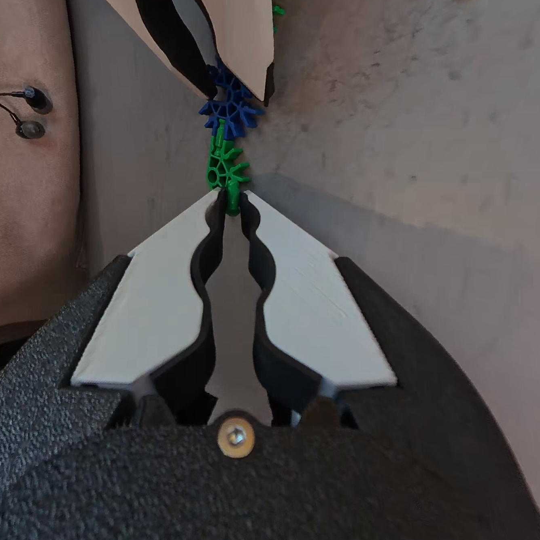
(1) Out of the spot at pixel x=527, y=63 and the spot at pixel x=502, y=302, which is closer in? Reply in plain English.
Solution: Pretty sure it's the spot at pixel x=527, y=63.
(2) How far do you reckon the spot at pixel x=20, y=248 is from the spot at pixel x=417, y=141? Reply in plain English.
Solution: My estimate is 25.4cm.
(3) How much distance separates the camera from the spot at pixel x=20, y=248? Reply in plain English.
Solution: I'd estimate 21.7cm.
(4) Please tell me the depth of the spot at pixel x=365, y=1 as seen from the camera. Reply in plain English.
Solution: Looks like 10.1cm.
